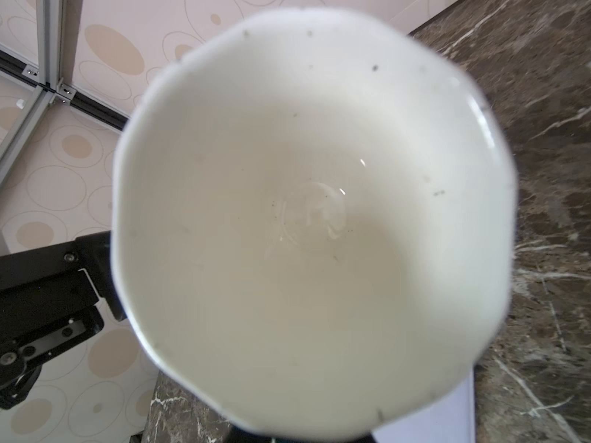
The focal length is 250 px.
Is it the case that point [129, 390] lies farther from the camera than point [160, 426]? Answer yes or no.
yes
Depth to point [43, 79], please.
~57.1 centimeters
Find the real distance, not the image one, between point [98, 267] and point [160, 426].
~55.3 centimeters
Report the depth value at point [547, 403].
~17.2 centimeters
